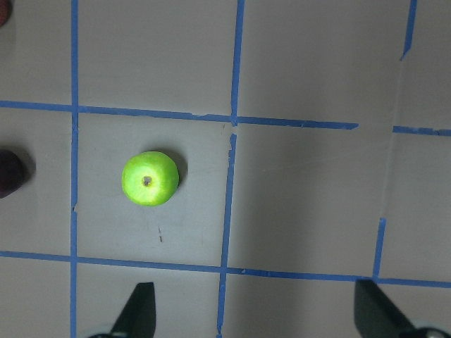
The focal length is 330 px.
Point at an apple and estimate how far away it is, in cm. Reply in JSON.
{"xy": [151, 172], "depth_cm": 43.1}
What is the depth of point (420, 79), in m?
0.471
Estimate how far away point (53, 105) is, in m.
0.488
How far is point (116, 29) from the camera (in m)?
0.471
